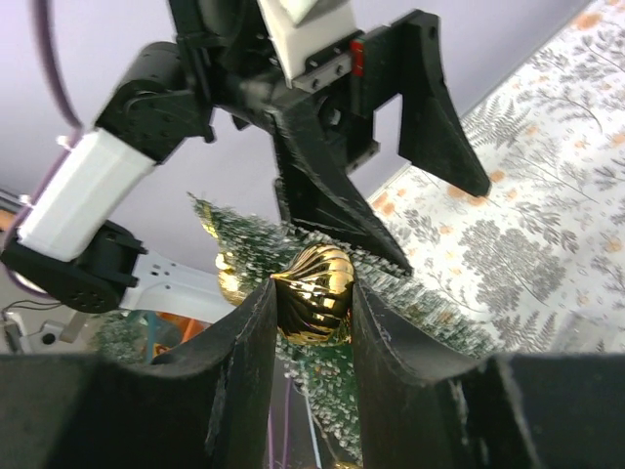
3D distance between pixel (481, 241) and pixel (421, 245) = 10 cm
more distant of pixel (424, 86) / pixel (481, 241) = Pixel (481, 241)
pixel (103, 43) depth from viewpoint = 56 cm
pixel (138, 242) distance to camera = 47 cm
